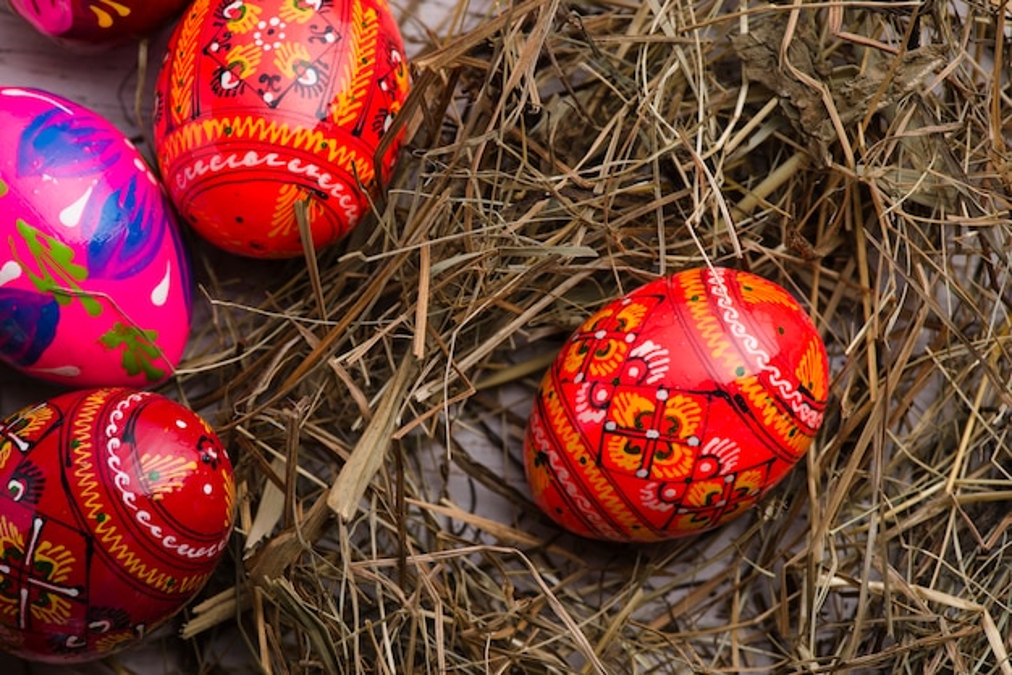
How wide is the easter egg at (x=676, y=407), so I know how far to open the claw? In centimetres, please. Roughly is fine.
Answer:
about 4 cm
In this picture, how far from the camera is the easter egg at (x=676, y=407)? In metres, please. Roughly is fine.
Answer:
about 0.29 m
